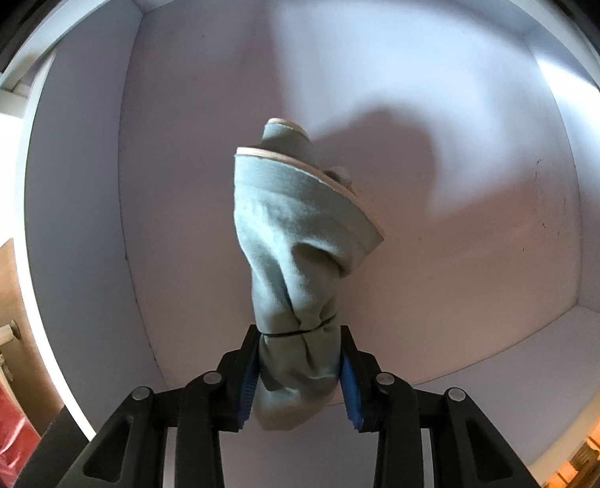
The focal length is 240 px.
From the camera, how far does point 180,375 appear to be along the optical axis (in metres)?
0.14

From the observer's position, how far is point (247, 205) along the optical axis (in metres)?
0.07

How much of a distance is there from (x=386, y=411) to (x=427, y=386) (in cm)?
12.2

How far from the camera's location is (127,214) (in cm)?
12.9

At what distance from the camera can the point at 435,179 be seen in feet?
0.41

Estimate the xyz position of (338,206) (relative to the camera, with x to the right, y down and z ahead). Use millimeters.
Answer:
(12, -12, 74)

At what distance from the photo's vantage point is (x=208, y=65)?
11.6 centimetres

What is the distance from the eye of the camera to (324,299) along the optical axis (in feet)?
0.26

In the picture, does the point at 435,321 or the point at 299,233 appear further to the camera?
the point at 435,321

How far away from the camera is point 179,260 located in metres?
0.13

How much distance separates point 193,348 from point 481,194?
217 mm

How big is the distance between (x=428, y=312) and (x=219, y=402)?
132 millimetres

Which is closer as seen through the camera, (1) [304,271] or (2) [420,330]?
(1) [304,271]

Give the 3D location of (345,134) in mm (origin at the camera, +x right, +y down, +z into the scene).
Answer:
(25, -61, 123)

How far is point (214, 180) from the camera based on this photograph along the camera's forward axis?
127 mm

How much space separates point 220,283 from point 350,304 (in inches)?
2.99

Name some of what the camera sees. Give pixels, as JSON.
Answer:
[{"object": "white shelf cubby", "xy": [498, 189]}]
